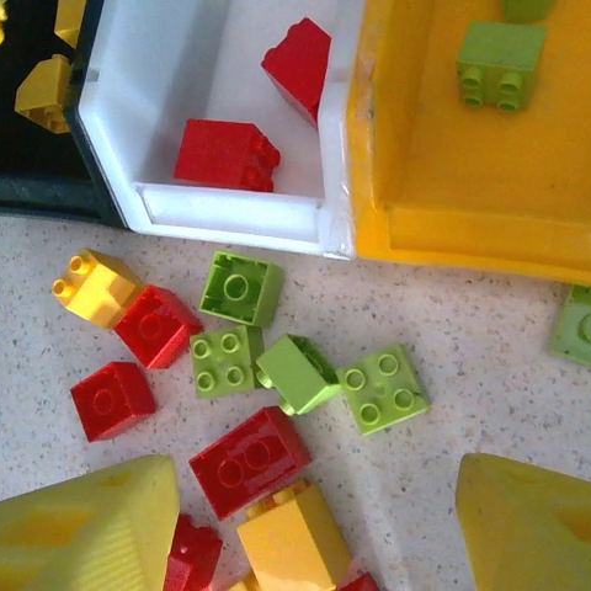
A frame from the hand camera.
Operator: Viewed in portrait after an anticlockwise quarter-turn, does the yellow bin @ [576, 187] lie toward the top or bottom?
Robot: top
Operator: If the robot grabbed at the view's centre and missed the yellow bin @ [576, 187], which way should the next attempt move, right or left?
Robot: right
